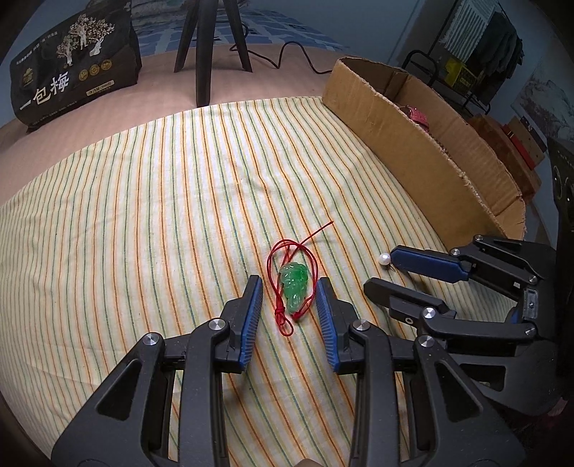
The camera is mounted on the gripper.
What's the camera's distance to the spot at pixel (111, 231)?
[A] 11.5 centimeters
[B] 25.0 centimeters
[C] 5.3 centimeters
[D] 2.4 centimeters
[A]
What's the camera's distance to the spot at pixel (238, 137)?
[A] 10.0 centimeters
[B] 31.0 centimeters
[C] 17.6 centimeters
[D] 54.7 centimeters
[C]
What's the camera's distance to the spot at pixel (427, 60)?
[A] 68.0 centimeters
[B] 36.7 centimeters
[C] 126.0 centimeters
[C]
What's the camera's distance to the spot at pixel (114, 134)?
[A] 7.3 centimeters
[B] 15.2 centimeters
[B]
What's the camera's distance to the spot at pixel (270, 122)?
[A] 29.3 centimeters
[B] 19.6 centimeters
[B]
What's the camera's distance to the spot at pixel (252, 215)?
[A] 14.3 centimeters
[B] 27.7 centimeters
[A]
